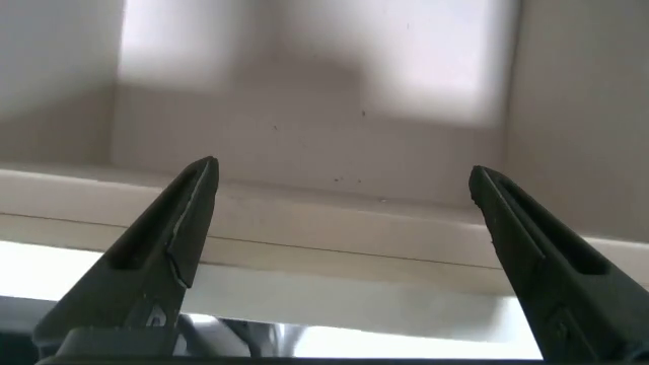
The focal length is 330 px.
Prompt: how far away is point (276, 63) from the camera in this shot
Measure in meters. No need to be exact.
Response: 0.27 meters.

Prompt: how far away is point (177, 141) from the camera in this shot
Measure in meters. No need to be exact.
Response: 0.27 meters.

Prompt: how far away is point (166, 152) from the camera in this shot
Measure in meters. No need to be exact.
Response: 0.27 meters.

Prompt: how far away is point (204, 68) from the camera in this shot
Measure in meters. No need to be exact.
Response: 0.27 meters.

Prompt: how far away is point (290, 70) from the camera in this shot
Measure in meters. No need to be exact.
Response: 0.27 meters.

